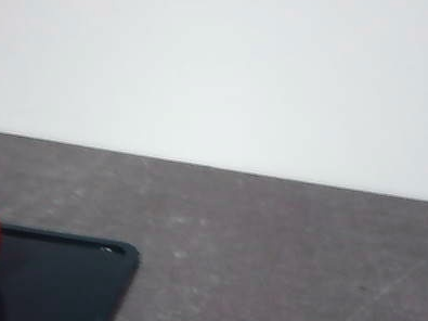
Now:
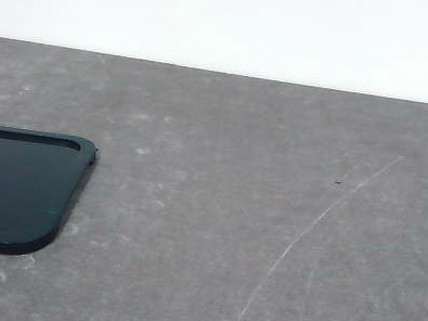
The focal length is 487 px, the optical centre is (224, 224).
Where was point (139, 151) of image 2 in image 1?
[177, 255]
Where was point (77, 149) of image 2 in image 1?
[121, 253]
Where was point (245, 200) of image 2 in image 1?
[273, 306]
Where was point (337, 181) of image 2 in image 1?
[361, 287]
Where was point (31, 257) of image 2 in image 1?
out of view
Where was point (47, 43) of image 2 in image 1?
[96, 147]
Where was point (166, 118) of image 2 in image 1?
[201, 221]
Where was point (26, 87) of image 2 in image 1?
[77, 191]
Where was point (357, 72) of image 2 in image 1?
[380, 174]
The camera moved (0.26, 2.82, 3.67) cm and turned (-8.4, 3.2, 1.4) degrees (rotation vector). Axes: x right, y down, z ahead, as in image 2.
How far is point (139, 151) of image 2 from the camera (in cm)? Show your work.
In image 1: (177, 255)
Lens distortion: small
Corrected for the turn = (177, 255) rotated by (8.4, -3.2, -1.4) degrees = (149, 185)
Shift in y = 185 - 151 = 34 px
Pixels from centre = 185 - 224 = -39 px
Depth = (focal length * move down - pixels from centre * move ahead) / shift = (487 * 2.82 - (-39) * 3.67) / 34 = (1373.34 - (-143.13)) / 34 = 1516.47 / 34 = 44.6 cm
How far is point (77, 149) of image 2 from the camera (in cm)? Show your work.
In image 1: (121, 253)
Lens distortion: small
Corrected for the turn = (121, 253) rotated by (8.4, -3.2, -1.4) degrees = (92, 184)
Shift in y = 184 - 149 = 35 px
Pixels from centre = 184 - 224 = -40 px
Depth = (focal length * move down - pixels from centre * move ahead) / shift = (487 * 2.82 - (-40) * 3.67) / 35 = (1373.34 - (-146.8)) / 35 = 1520.14 / 35 = 43.4 cm
